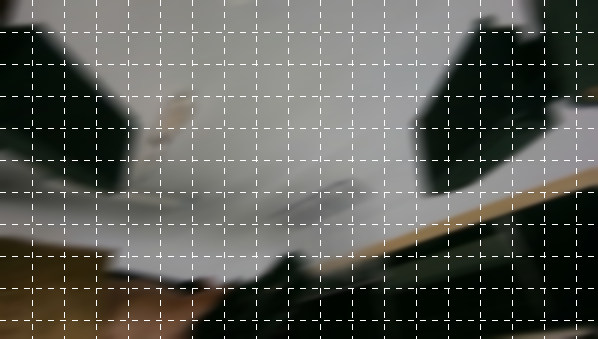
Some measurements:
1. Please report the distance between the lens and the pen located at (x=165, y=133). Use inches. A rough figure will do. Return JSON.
{"result_in": 11}
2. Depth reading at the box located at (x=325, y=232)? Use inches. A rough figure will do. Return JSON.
{"result_in": 14}
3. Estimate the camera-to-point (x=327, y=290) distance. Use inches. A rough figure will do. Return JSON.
{"result_in": 15}
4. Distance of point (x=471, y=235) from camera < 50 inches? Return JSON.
{"result": false}
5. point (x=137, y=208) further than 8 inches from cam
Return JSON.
{"result": true}
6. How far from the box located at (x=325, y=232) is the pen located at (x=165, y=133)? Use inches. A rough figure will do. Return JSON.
{"result_in": 8}
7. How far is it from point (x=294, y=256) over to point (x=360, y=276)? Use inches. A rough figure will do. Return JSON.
{"result_in": 3}
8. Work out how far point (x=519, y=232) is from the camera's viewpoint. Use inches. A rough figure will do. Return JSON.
{"result_in": 63}
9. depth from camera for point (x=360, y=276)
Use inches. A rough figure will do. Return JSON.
{"result_in": 14}
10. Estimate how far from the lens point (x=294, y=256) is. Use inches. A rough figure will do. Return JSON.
{"result_in": 13}
